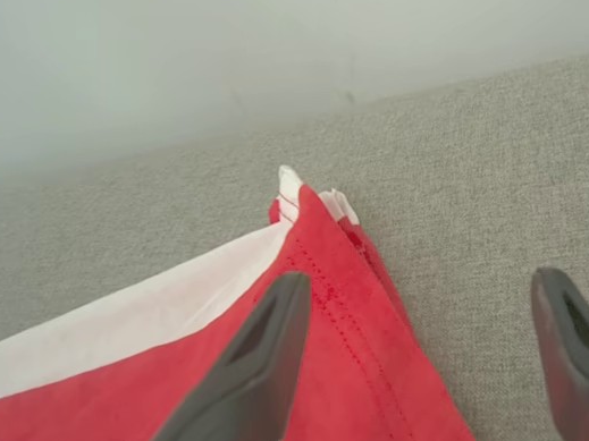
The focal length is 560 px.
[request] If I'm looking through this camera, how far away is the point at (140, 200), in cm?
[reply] Approx. 32.3 centimetres.
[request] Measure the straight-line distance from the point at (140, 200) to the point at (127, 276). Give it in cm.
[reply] Approx. 6.1 centimetres.
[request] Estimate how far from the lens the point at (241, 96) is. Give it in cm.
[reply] Approx. 45.9 centimetres.
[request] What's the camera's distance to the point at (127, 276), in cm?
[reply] Approx. 27.4 centimetres.
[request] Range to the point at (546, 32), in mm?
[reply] Approx. 351 millimetres.
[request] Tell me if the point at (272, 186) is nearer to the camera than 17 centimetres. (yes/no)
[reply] No.
